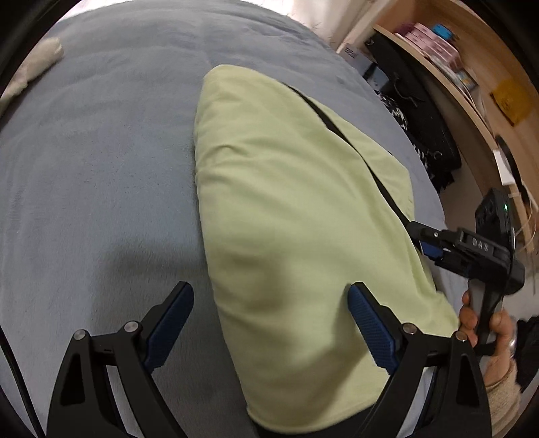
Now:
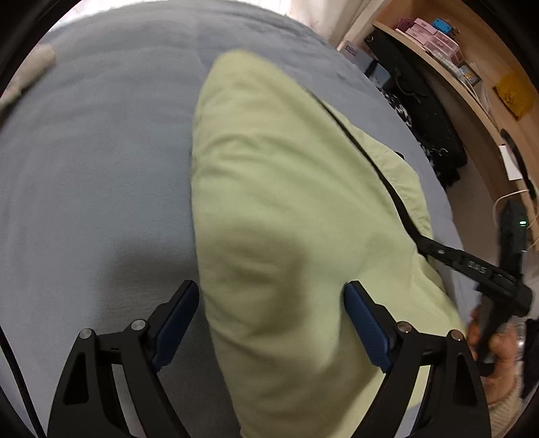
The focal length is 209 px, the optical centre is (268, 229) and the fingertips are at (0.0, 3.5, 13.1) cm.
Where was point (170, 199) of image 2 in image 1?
[178, 197]
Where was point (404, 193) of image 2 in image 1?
[390, 185]
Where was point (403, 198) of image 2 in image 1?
[389, 190]
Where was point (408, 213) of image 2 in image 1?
[396, 204]
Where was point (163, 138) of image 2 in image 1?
[173, 139]
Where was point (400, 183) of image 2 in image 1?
[386, 175]
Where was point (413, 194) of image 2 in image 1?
[399, 186]
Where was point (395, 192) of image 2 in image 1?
[382, 184]
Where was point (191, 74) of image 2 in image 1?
[200, 76]
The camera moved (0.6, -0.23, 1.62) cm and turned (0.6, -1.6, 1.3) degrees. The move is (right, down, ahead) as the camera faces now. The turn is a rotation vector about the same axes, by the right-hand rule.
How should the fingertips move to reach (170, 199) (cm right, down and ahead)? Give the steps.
In image 1: (178, 197)
Lens distortion: too large to triangulate
Depth ≈ 12.1 cm
Right of the camera ≈ -6.2 cm
Down from the camera ≈ -1.9 cm
From the fingertips = (right, down, depth) - fingertips = (-6.2, -1.9, 12.1) - (0.0, 3.5, 13.1) = (-6.2, -5.4, -1.0) cm
Is that point where the fingertips would close? no
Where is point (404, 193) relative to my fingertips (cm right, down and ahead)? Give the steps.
In image 1: (390, 185)
Lens distortion: too large to triangulate
Depth ≈ 20.1 cm
Right of the camera ≈ 15.6 cm
Down from the camera ≈ -4.1 cm
From the fingertips = (right, down, depth) - fingertips = (15.6, -4.1, 20.1) - (0.0, 3.5, 13.1) = (15.6, -7.6, 7.0) cm
Is that point where the fingertips would close? no
